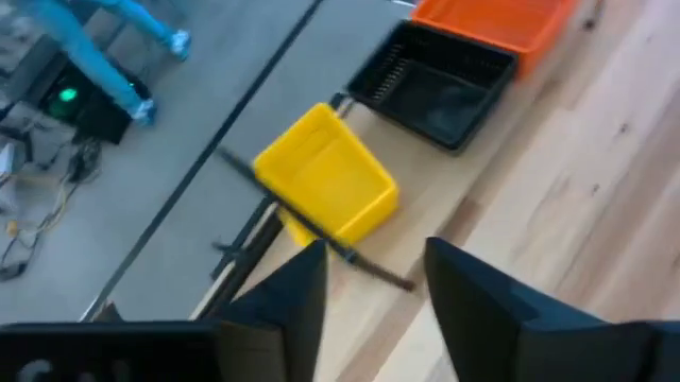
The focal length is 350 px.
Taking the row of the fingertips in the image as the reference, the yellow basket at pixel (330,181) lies above it.
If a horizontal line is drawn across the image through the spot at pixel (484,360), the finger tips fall above it.
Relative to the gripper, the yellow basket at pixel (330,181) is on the left.
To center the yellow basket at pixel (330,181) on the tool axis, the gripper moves 2.7 cm to the left and 7.9 cm down.
